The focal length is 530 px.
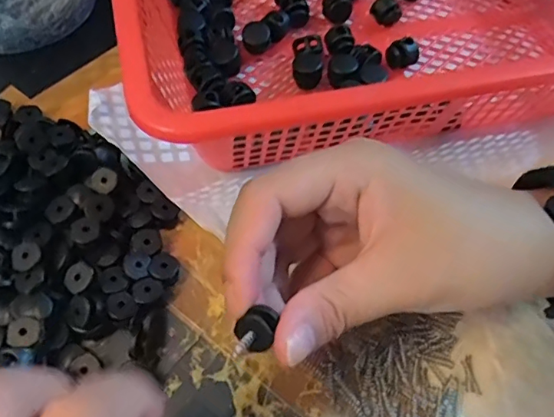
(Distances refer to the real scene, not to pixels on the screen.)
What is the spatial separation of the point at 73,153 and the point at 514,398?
0.228 meters

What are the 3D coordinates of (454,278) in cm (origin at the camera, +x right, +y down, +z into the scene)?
(6.2, 2.4, 18.4)

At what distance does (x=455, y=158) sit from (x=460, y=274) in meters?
0.122

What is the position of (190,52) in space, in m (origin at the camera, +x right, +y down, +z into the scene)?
(-0.050, -0.090, 0.303)

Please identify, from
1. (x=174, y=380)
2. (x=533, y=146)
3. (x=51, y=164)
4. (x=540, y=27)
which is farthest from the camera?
(x=540, y=27)

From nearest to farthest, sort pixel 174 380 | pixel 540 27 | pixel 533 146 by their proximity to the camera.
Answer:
pixel 174 380 → pixel 533 146 → pixel 540 27

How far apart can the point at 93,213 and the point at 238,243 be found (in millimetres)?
98

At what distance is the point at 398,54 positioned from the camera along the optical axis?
1.005ft

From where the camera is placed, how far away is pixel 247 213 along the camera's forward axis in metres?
0.179

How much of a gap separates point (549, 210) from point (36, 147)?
0.228 metres

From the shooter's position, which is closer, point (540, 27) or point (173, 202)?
point (173, 202)

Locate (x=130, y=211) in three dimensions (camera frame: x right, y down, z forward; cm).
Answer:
(-7.1, 0.1, 25.5)

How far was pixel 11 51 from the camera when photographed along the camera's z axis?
0.317 meters

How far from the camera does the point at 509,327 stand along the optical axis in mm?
240

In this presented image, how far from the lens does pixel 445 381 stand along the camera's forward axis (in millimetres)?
227

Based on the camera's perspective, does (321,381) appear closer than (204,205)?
Yes

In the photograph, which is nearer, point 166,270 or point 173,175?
point 166,270

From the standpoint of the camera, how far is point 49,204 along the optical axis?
24.1cm

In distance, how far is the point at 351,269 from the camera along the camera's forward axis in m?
0.181

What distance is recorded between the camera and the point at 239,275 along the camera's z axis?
17.4cm

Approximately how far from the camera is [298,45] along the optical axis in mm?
309

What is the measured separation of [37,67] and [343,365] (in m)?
0.246

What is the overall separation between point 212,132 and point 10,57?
0.192 meters
